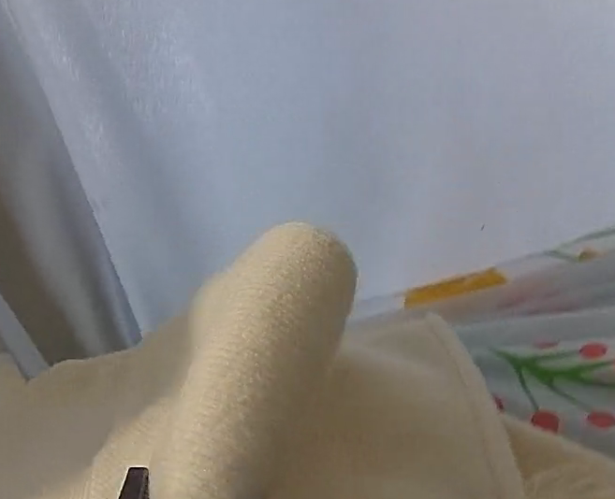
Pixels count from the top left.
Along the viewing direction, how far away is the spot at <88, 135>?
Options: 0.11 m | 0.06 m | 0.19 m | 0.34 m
0.34 m
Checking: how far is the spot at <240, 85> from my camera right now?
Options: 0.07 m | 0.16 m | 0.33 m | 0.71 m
0.33 m
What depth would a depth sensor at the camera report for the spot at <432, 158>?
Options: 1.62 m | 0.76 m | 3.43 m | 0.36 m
0.36 m
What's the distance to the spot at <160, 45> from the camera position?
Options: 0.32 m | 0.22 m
0.32 m
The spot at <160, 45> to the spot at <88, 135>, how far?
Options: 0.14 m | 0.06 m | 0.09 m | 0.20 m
0.06 m
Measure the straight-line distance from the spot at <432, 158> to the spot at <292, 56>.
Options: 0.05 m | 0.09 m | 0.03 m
0.09 m
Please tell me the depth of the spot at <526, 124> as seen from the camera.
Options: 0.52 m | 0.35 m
0.35 m
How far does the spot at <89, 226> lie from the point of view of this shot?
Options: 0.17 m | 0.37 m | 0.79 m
0.37 m
